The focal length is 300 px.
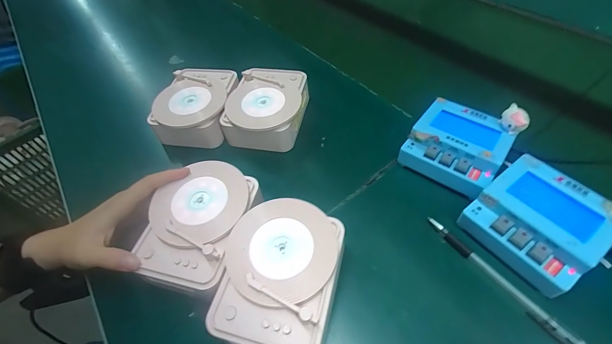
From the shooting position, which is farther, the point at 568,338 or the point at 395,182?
the point at 395,182

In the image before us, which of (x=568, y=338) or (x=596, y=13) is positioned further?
(x=596, y=13)

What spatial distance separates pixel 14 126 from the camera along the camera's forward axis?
1.27m

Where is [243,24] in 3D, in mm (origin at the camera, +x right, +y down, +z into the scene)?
(-255, -602, 1226)

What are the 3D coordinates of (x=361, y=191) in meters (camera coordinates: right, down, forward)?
(0.066, 0.023, 0.363)

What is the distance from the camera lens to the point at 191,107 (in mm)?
407

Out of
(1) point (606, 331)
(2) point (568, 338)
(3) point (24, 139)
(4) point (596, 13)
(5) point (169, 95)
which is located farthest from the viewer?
(3) point (24, 139)

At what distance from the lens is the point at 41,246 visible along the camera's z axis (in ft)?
0.97

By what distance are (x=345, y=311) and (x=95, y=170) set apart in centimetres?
167.6

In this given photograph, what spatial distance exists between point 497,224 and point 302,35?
0.99 meters

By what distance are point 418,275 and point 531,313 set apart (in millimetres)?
97

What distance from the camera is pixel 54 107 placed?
1452 mm

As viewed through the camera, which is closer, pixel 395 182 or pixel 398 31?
pixel 395 182

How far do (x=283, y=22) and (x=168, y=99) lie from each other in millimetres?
782

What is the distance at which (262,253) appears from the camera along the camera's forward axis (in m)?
0.28

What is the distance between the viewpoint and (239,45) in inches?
55.92

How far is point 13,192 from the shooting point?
1066 mm

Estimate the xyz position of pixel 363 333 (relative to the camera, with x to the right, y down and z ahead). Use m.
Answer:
(0.059, 0.167, 0.311)

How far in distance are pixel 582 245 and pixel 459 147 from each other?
0.449 feet

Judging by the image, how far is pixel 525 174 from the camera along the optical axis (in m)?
0.31

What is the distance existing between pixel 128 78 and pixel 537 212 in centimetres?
172.8

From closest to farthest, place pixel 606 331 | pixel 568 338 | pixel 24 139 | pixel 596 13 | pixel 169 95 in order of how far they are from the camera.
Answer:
pixel 568 338 → pixel 606 331 → pixel 169 95 → pixel 596 13 → pixel 24 139

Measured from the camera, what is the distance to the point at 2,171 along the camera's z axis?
1.02m
